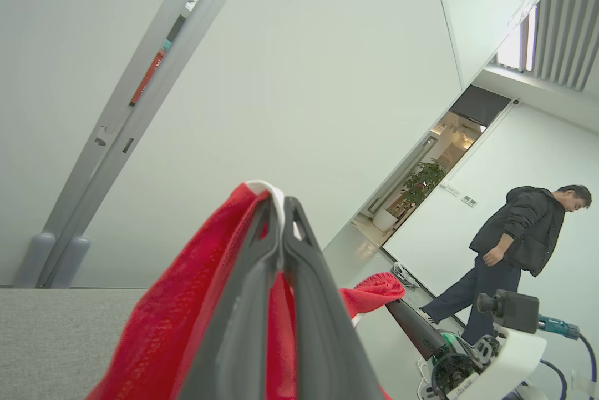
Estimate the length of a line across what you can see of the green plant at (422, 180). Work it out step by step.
Real size ≈ 73.8 cm
Edges: (401, 204), (438, 163)
Size in the image = √((438 - 401)² + (204 - 163)²) = 55 px
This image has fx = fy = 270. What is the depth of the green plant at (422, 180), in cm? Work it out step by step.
Depth = focal length × real size / size in the image = 270 × 73.8 / 55 = 362.3 cm
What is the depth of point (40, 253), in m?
0.558
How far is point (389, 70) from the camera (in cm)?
79.5
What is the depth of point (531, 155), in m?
2.933
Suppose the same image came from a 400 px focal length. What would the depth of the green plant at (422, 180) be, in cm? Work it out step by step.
Depth = focal length × real size / size in the image = 400 × 73.8 / 55 = 536.7 cm
